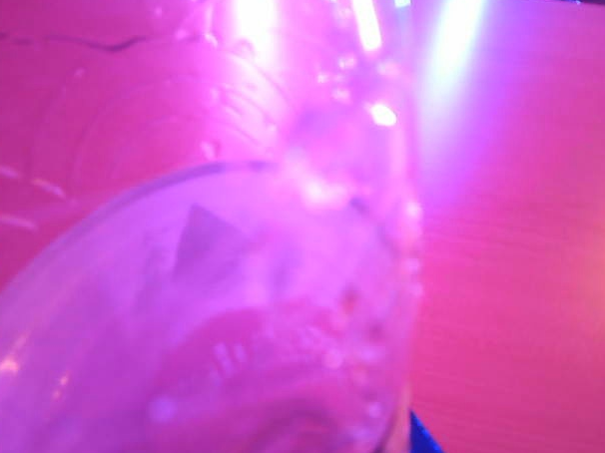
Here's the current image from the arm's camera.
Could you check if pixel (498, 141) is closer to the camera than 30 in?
yep
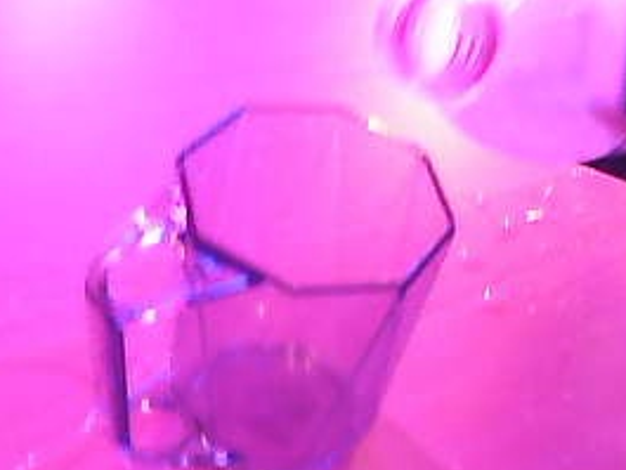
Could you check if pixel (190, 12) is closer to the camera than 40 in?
yep
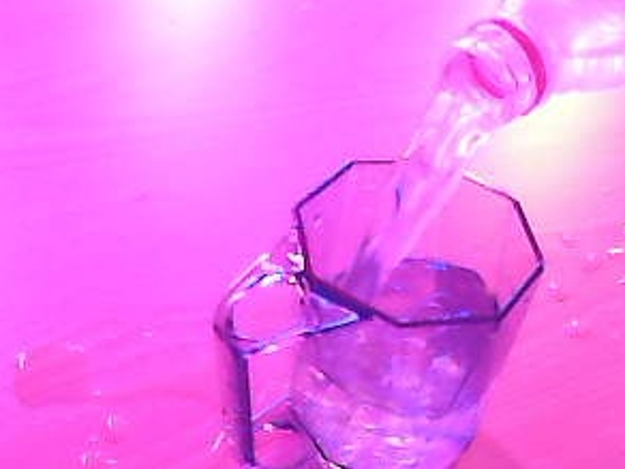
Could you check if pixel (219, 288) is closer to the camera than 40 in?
yep
